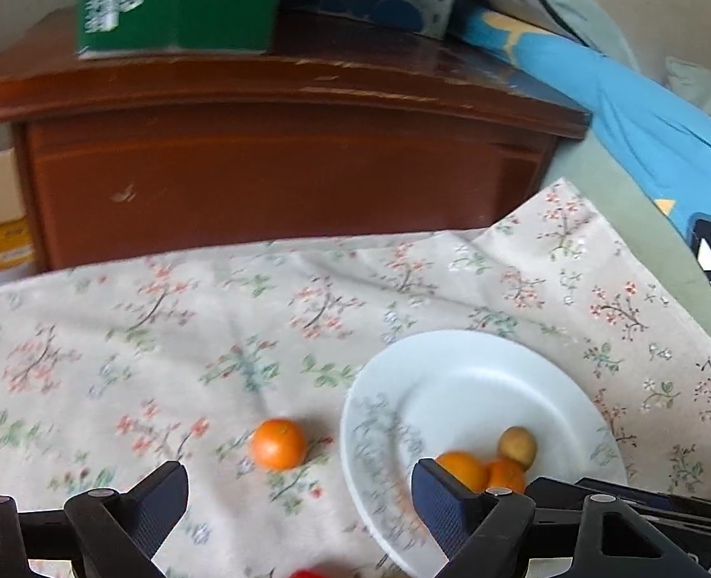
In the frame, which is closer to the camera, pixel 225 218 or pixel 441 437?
pixel 441 437

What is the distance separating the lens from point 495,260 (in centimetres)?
44.3

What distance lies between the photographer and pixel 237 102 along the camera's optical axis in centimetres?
28.3

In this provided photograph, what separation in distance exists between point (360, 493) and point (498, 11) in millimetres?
575

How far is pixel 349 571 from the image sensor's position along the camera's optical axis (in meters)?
0.212

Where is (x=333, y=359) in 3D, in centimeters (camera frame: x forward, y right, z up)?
(31.8, -1.4, -4.7)

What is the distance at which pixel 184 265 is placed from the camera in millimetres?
342

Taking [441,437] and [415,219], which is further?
[415,219]

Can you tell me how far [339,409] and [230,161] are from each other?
0.181 m

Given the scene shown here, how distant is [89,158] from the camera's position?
265 mm

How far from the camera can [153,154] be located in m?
0.285

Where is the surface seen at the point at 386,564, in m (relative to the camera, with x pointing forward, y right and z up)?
(0.218, 0.019, -0.141)

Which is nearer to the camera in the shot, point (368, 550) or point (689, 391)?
point (368, 550)

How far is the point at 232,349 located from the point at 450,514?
0.223m

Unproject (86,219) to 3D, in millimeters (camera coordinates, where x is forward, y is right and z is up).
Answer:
(292, -184, 53)

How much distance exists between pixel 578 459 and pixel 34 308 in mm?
398

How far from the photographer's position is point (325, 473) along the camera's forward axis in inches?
9.93

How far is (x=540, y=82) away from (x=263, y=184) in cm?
31.6

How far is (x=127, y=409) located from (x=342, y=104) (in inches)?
9.29

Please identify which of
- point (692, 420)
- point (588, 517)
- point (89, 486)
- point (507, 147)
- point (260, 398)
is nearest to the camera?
point (588, 517)

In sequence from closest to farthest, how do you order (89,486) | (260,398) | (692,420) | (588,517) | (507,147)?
(588,517), (89,486), (260,398), (692,420), (507,147)

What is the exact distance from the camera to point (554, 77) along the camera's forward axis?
432 mm

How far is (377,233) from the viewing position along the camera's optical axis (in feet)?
1.372
